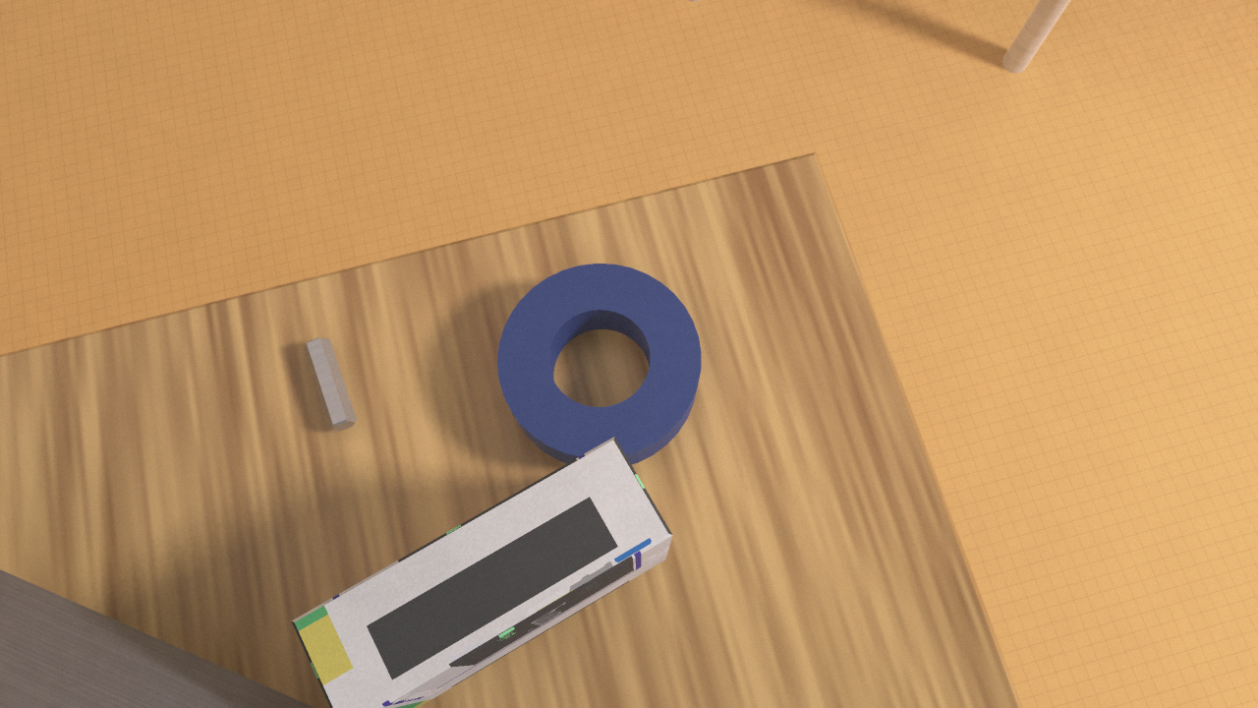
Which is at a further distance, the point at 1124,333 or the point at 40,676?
the point at 1124,333

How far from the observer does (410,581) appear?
0.747 ft

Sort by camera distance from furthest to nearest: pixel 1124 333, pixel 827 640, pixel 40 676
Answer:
1. pixel 1124 333
2. pixel 827 640
3. pixel 40 676

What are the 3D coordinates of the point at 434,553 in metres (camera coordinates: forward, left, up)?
(0.230, 0.048, -0.049)

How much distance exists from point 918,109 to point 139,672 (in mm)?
1005

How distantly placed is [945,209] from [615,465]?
88.0 centimetres

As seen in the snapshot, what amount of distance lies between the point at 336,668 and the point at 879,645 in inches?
6.27

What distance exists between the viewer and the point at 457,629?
224 millimetres

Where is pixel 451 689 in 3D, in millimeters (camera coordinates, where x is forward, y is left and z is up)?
(282, 53, -101)

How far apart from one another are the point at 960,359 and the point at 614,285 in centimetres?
75.5

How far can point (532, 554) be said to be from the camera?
229 millimetres

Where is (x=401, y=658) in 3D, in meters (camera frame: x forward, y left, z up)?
(0.222, 0.054, -0.072)

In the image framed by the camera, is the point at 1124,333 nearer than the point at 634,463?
No

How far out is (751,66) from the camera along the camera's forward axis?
1.079m

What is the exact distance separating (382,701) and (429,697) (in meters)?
0.055

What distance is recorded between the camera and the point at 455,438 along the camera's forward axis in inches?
12.04

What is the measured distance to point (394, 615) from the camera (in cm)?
22.5

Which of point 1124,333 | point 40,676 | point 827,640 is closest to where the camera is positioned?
point 40,676

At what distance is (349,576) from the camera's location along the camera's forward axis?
0.293 metres

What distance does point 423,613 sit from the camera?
0.225 meters

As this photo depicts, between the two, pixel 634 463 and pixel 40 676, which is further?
pixel 634 463

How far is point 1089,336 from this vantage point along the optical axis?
0.976 meters
